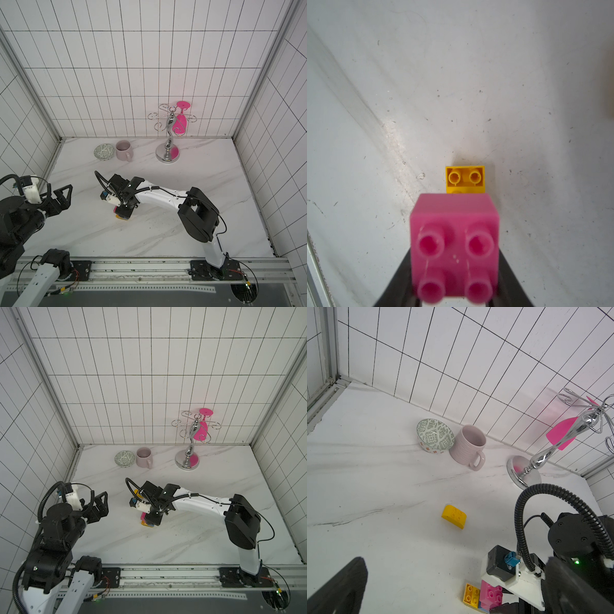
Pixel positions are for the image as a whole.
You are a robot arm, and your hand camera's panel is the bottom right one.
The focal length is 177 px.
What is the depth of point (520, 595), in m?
0.233
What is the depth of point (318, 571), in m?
0.292
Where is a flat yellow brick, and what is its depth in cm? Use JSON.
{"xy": [471, 596], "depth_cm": 35.3}
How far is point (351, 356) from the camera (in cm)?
54.2
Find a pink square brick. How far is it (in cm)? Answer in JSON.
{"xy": [491, 596], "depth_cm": 30.0}
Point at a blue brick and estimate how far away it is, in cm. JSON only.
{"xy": [484, 610], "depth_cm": 32.4}
